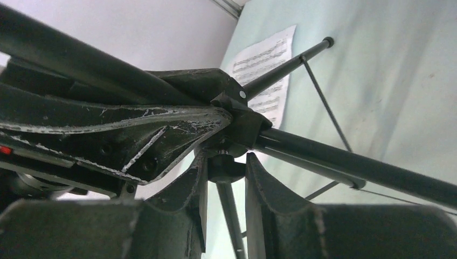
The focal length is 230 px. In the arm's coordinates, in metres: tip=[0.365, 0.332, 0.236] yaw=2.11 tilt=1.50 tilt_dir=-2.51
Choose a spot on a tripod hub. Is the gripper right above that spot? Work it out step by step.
Tripod hub: pixel (240, 116)
Going straight down, the gripper lands at: (227, 156)
Error right in the image ≈ 0.026 m
Error up in the image ≈ 0.012 m
Image right, in the arm's axes = (cos(yaw), sin(yaw)) = (cos(2.11), sin(2.11)) = (-0.513, 0.858)
Image up, in the arm's axes = (-sin(yaw), cos(yaw)) = (-0.858, -0.513)
Move = error right * image right + error up * image up = 0.026 * (-0.513, 0.858) + 0.012 * (-0.858, -0.513) = (-0.024, 0.016) m
Goal = tip + move = (0.365, 0.332) + (-0.024, 0.016) = (0.341, 0.348) m
Distance to move = sqrt((-0.024)^2 + 0.016^2) = 0.029 m
Lined up (within 0.02 m)? 0.029 >= 0.02, so no
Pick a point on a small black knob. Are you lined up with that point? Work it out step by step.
Small black knob: pixel (225, 167)
Going straight down, the gripper lands at: (227, 156)
Error right in the image ≈ 0.005 m
Error up in the image ≈ -0.010 m
Image right, in the arm's axes = (cos(yaw), sin(yaw)) = (cos(2.11), sin(2.11)) = (-0.513, 0.858)
Image up, in the arm's axes = (-sin(yaw), cos(yaw)) = (-0.858, -0.513)
Move = error right * image right + error up * image up = 0.005 * (-0.513, 0.858) + (-0.010) * (-0.858, -0.513) = (0.006, 0.009) m
Goal = tip + move = (0.365, 0.332) + (0.006, 0.009) = (0.371, 0.341) m
Distance to move = sqrt(0.006^2 + 0.009^2) = 0.011 m
Lined up (within 0.02 m)? 0.011 < 0.02, so yes
